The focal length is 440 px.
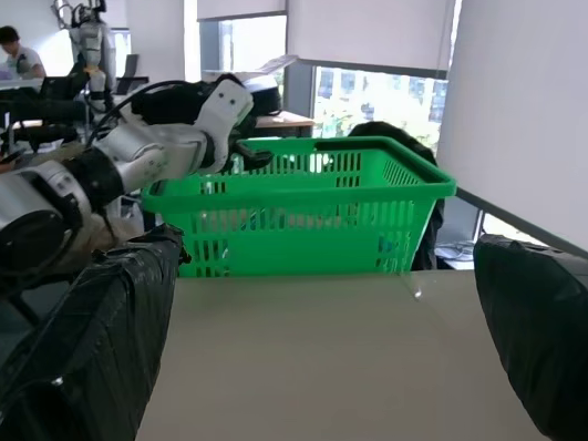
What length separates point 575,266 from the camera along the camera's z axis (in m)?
0.076

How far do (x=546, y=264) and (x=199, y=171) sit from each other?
0.440m

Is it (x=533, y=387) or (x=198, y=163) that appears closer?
(x=533, y=387)

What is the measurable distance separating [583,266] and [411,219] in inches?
20.66

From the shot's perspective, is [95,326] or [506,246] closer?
[95,326]

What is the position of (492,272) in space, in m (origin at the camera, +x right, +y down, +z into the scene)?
(0.042, 0.011, 0.094)

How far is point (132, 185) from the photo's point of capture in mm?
412

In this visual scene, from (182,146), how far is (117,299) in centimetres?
38.9

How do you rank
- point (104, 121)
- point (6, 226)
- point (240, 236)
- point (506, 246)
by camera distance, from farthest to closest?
point (240, 236)
point (104, 121)
point (6, 226)
point (506, 246)

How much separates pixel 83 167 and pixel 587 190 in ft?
3.040

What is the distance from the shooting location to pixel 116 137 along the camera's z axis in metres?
0.405

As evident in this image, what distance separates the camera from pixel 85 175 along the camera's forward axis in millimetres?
381

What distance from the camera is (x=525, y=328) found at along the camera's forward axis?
0.266 ft

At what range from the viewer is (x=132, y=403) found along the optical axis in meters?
0.072

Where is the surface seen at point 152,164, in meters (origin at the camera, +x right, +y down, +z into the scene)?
(-0.137, -0.054, 0.416)

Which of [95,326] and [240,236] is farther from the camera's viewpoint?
[240,236]

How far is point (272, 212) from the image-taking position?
553 millimetres

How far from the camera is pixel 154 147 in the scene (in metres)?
0.413

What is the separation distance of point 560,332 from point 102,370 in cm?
7.0

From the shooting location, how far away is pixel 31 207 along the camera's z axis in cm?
34.1

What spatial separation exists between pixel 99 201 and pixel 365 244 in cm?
34.8

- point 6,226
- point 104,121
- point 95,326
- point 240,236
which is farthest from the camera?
point 240,236

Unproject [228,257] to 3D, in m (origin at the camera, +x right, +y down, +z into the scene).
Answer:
(-0.086, 0.048, 0.572)
